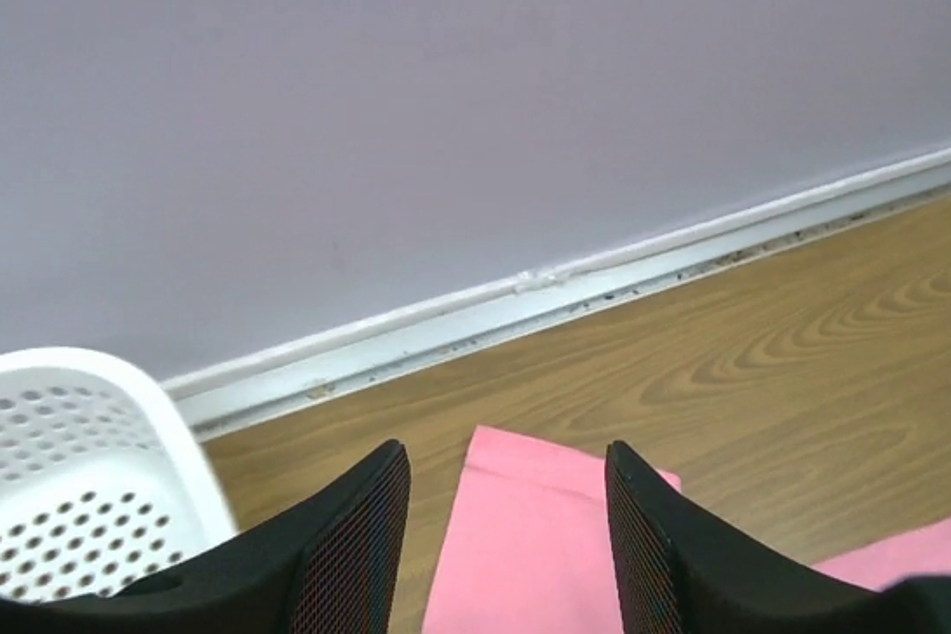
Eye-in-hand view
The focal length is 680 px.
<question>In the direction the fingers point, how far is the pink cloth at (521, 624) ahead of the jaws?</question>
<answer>1.4 inches</answer>
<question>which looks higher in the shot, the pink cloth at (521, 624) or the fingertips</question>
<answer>the fingertips</answer>
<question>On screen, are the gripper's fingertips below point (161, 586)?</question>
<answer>no</answer>
